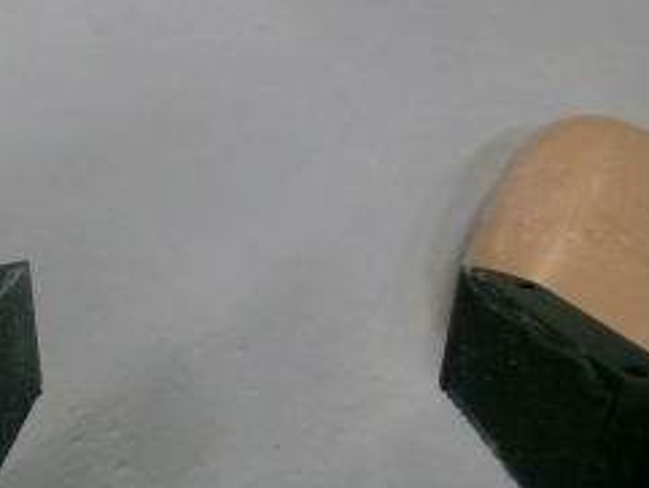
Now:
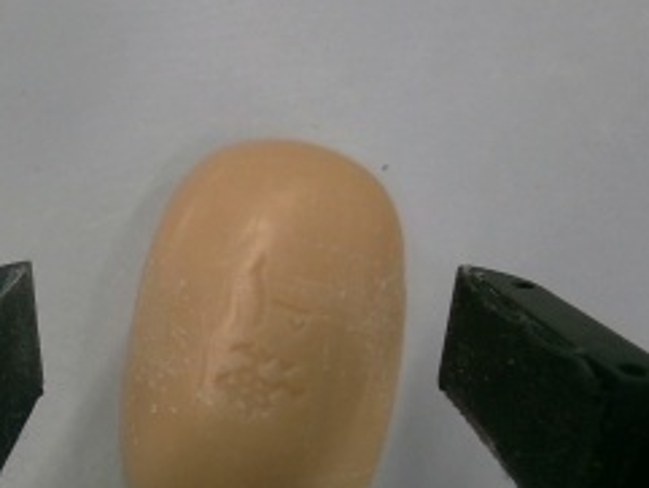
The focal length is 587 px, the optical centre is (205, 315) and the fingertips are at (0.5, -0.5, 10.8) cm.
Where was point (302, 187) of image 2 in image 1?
[631, 160]
